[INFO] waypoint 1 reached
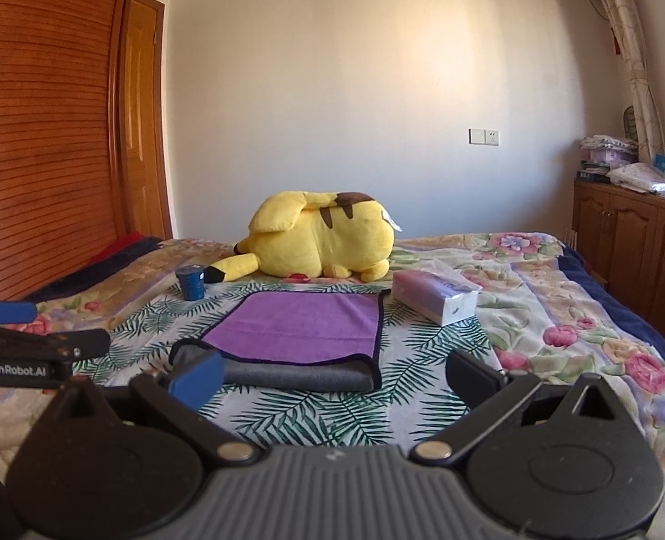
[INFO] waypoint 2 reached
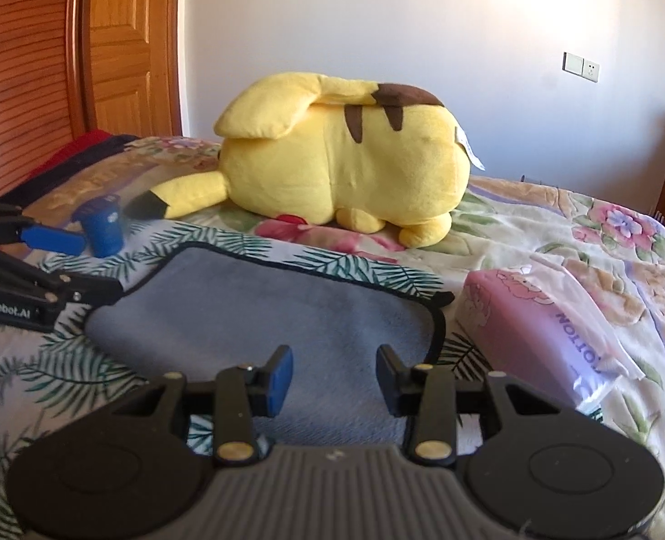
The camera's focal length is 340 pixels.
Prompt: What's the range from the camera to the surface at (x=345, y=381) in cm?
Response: 23.4

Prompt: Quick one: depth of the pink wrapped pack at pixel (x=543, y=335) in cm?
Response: 21.2

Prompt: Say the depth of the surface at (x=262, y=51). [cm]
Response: 132.9

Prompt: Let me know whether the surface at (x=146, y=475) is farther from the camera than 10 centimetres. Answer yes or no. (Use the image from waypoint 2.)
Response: no

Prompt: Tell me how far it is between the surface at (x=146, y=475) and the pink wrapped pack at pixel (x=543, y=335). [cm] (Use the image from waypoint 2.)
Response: 25.4

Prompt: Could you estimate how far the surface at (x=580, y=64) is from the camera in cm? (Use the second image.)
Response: 89.8

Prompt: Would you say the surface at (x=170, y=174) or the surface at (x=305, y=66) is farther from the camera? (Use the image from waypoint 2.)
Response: surface at (x=305, y=66)

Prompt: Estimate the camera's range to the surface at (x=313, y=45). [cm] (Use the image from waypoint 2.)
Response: 125.6

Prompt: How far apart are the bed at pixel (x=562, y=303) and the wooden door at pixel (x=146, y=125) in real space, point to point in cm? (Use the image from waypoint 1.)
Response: 220.9

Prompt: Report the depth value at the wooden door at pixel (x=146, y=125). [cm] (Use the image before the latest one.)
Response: 171.2

